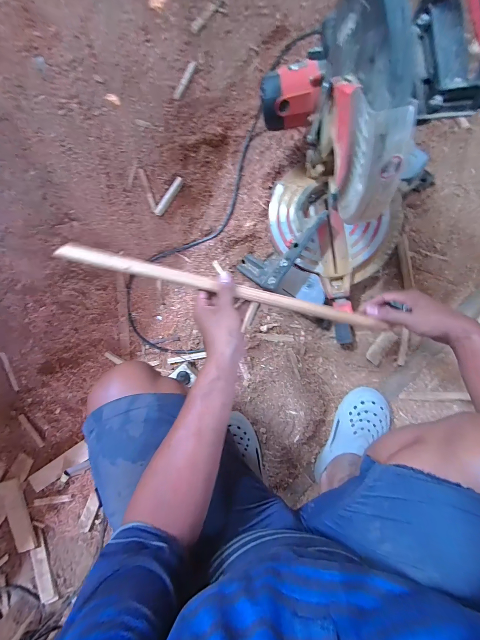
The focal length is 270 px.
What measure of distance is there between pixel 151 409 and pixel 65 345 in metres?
0.51

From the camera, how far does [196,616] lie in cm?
22.5

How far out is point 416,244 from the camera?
0.67 m

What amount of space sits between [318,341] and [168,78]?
2.598ft

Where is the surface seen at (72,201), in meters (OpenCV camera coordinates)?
(-0.458, -0.324, 0.736)

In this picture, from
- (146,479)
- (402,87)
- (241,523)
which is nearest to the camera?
(402,87)

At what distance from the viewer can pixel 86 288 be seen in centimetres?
74.6

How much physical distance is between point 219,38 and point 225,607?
107.0 cm

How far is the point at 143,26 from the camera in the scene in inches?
27.39

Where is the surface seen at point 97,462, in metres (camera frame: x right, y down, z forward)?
(-0.211, 0.211, 0.399)

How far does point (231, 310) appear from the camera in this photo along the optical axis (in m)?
0.42

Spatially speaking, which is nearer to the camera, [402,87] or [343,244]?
[402,87]

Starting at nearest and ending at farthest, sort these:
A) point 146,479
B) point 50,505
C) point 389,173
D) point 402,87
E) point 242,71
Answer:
point 402,87 < point 389,173 < point 146,479 < point 242,71 < point 50,505

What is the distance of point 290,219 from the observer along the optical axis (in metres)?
0.64

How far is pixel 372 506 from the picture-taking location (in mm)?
334

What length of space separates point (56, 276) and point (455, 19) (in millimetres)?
914

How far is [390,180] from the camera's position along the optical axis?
12.61 inches

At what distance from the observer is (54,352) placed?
2.513ft

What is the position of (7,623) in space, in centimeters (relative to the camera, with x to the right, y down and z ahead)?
(-60.8, 79.5, 70.3)

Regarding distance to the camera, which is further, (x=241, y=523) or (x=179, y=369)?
(x=179, y=369)

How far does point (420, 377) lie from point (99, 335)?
87.2 cm

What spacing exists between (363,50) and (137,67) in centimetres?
66.5

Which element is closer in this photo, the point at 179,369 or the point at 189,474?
the point at 189,474
